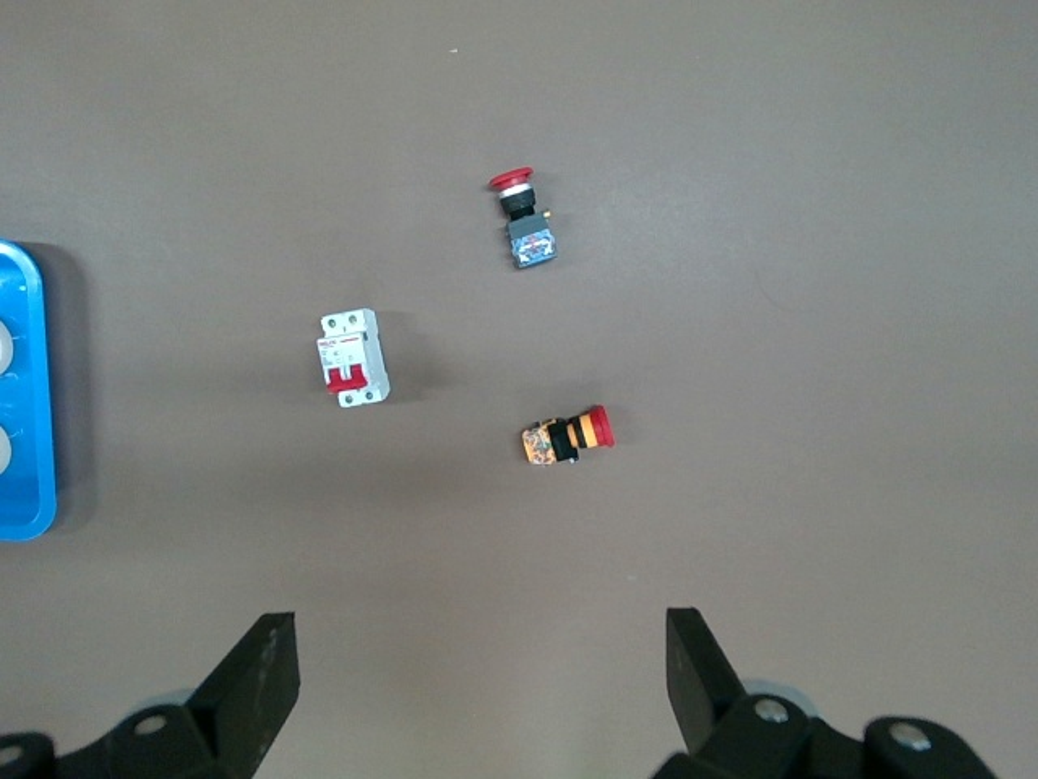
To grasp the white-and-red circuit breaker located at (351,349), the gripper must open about 2.0 in.
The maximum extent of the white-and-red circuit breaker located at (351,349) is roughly 3.0 in.
